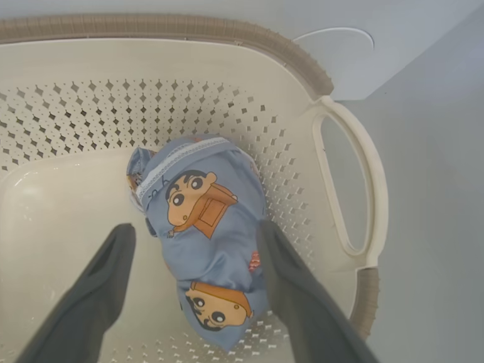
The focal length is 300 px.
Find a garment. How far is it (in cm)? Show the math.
Pixel: (204, 239)
Endpoints: (174, 140), (255, 318)
Size in the image = sqrt((255 - 174)^2 + (318 - 140)^2) = 196 px
Physical size: about 13.7 cm
Depth = focal length * physical size / size in the image = 300 * 13.7 / 196 = 21.0 cm
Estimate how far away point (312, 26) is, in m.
0.22
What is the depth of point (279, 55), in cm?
20.0
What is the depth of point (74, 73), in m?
0.21
